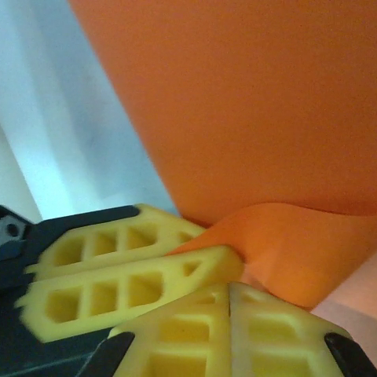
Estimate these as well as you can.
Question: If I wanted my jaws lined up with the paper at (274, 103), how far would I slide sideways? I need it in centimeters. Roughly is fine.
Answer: 1 centimeter right.

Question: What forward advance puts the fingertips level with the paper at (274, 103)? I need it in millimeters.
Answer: 7 millimeters.

